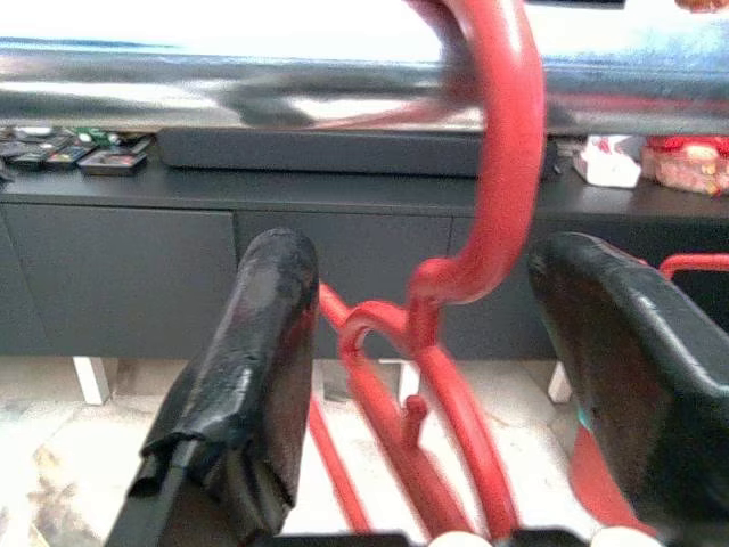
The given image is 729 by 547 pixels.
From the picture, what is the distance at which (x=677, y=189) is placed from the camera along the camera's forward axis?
985 millimetres

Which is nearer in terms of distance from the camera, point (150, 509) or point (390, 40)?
point (150, 509)

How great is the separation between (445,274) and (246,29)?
0.06 metres

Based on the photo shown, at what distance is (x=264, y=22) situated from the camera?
0.08m

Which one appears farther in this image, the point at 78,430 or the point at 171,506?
the point at 78,430

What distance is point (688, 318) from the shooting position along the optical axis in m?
0.06

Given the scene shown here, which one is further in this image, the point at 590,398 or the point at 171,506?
the point at 590,398

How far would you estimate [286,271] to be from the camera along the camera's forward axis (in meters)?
0.08

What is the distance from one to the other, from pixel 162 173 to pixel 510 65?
0.94 meters

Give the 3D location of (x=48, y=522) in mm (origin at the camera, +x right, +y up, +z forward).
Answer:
(-592, -469, 844)

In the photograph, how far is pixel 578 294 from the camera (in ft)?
0.26

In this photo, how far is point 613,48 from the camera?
0.300 feet

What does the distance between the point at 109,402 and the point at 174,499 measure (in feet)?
4.09

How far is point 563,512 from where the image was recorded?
906 millimetres

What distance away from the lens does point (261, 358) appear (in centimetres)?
6.2

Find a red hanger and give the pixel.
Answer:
(501,194)

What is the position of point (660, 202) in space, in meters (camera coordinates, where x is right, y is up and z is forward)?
(0.580, 0.132, 0.906)

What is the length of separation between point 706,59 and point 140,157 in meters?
0.99
